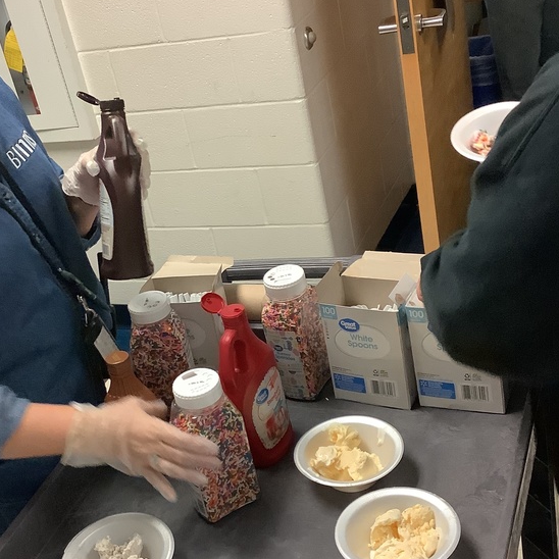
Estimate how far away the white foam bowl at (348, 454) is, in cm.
129.1
